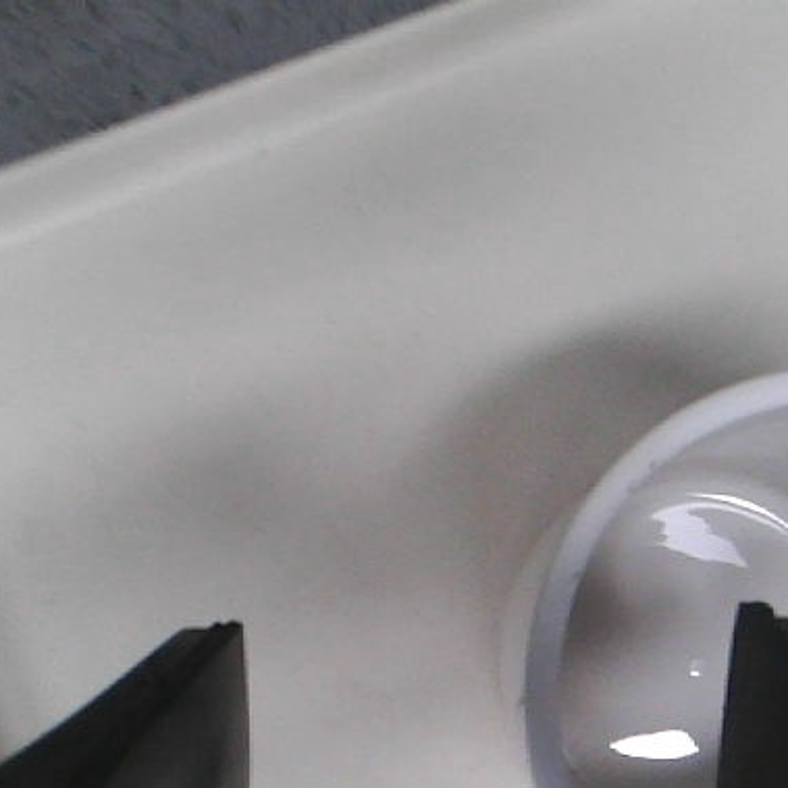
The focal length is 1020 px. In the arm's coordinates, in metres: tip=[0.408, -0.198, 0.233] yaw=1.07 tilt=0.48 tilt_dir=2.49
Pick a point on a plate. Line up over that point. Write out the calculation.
Plate: at (240, 352)
Spot straight below the gripper: (431, 666)
Gap right in the image ≈ -0.044 m
Gap up in the image ≈ 0.066 m
Image right, in the arm's axes = (cos(yaw), sin(yaw)) = (cos(1.07), sin(1.07)) = (0.480, 0.877)
Image up, in the arm's axes = (-sin(yaw), cos(yaw)) = (-0.877, 0.480)
Move = gap right × image right + gap up × image up = -0.044 × (0.480, 0.877) + 0.066 × (-0.877, 0.480) = (-0.079, -0.007) m
Target = tip + move = (0.408, -0.198) + (-0.079, -0.007) = (0.329, -0.205) m
Length of the move = √((-0.079)² + (-0.007)²) = 0.079 m
Lined up already (within 0.02 m)? 0.079 ≥ 0.02, so no
